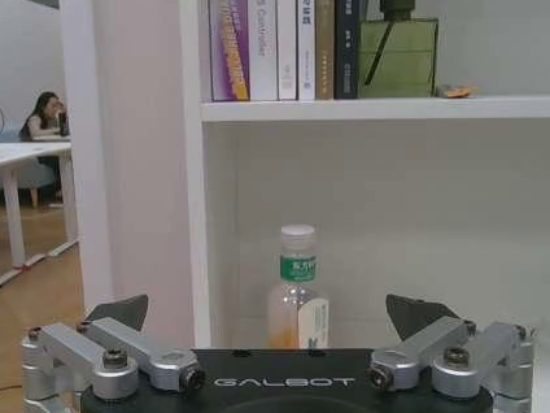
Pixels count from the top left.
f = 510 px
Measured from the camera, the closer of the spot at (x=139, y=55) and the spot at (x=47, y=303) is the spot at (x=139, y=55).
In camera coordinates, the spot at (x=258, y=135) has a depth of 754 millimetres.
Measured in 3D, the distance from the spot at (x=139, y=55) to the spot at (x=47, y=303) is 2294 millimetres.
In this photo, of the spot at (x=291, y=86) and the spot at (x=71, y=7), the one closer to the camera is the spot at (x=291, y=86).
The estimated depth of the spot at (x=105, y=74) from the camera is 758 millimetres.
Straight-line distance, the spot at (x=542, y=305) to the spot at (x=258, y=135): 491 millimetres.
